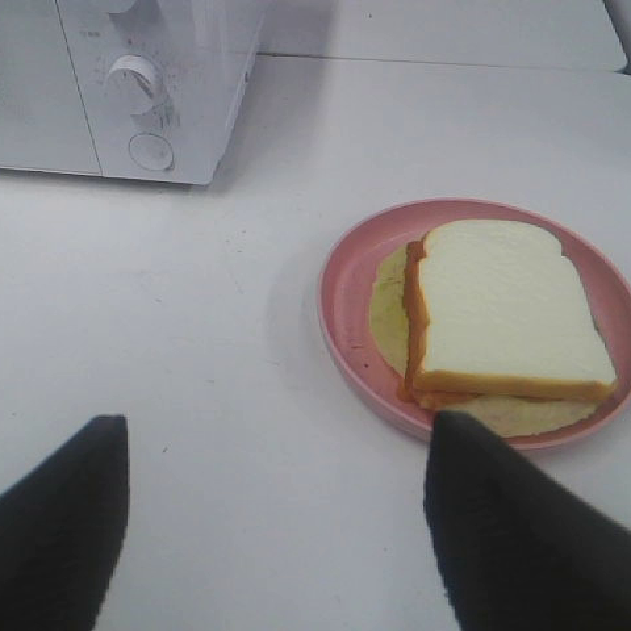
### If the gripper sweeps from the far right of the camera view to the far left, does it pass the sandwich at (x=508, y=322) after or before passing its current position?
before

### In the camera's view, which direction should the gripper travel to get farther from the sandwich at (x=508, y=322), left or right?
left

